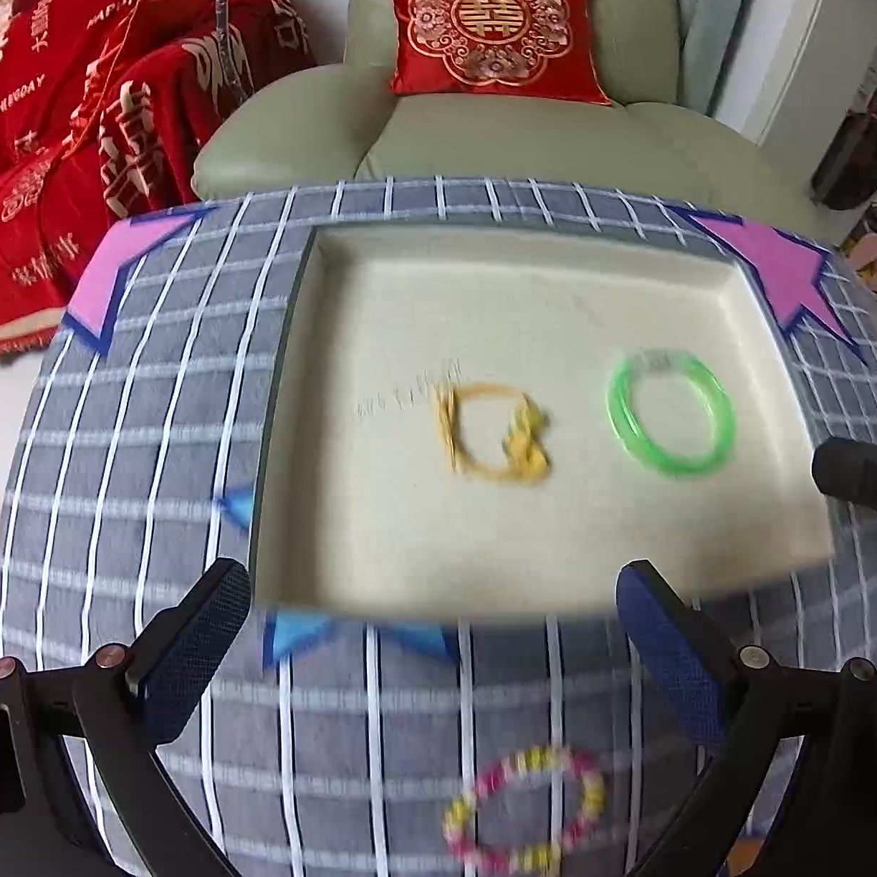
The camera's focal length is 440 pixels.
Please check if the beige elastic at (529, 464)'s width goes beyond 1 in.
Yes
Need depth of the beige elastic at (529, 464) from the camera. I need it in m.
0.202 m
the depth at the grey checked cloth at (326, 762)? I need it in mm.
148 mm
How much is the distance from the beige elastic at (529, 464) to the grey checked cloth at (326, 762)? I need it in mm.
164 mm
